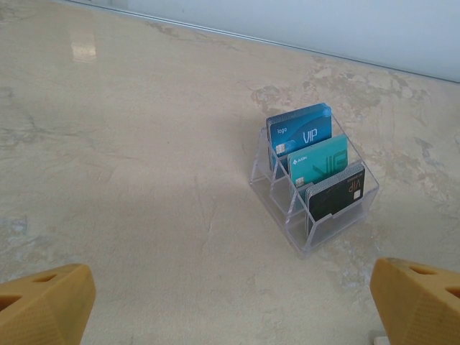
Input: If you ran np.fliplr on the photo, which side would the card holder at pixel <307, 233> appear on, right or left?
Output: left
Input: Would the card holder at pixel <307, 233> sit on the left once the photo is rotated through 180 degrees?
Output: yes
